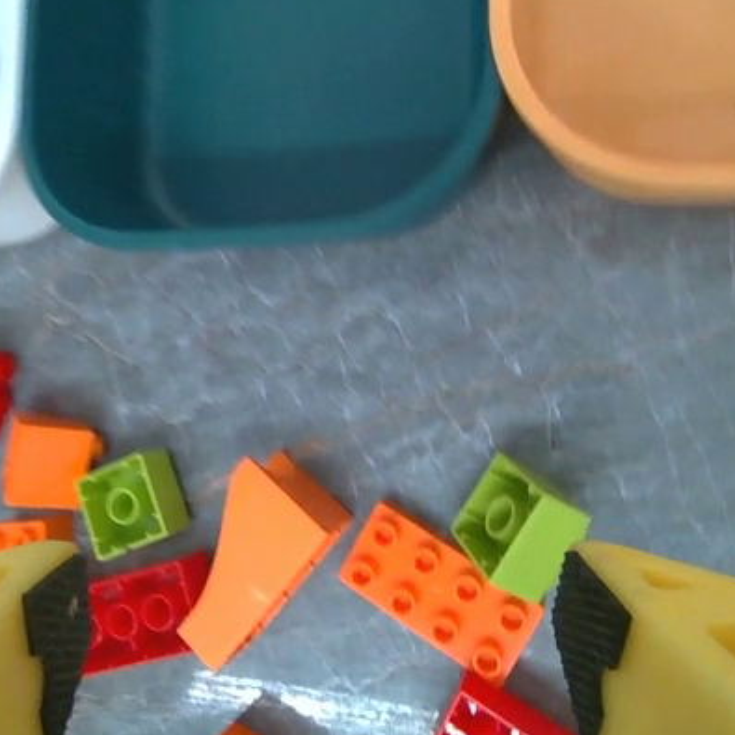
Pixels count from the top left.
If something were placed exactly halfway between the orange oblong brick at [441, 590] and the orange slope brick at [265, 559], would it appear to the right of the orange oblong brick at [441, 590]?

no

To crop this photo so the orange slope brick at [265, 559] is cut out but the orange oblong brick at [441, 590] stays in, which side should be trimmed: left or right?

left

